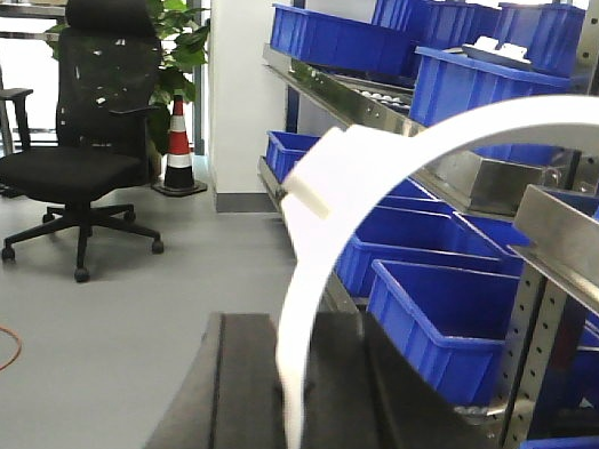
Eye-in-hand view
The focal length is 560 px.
Looking at this photo, what's the depth of the spot at pixel column 300, row 429?
A. 8 cm B. 5 cm
=> A. 8 cm
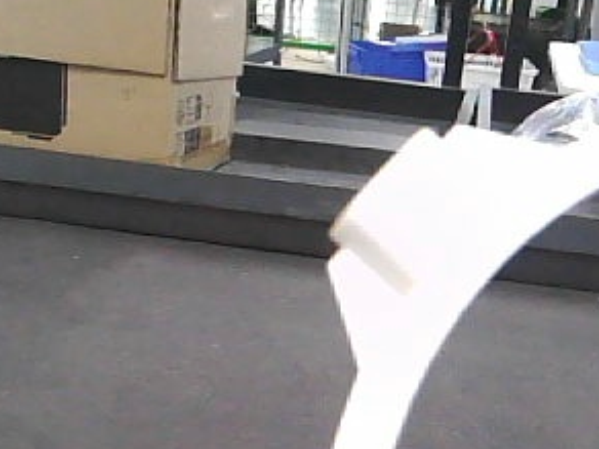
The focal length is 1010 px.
Looking at this photo, what's the depth of the spot at pixel column 177, row 224?
A. 104 cm B. 68 cm
=> A. 104 cm
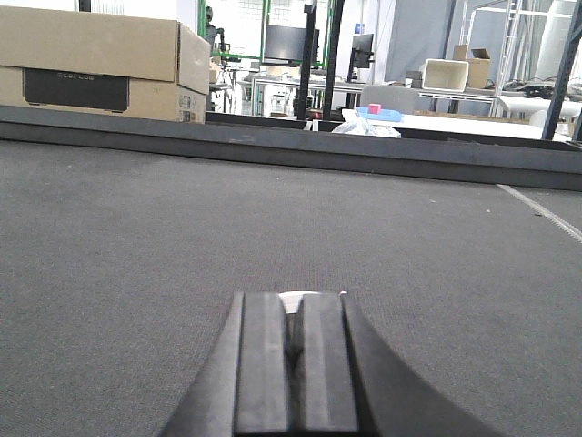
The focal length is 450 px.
Looking at this photo, what's the depth of the spot at pixel column 53, row 264?
A. 230 cm B. 51 cm C. 24 cm D. 108 cm
=> B. 51 cm
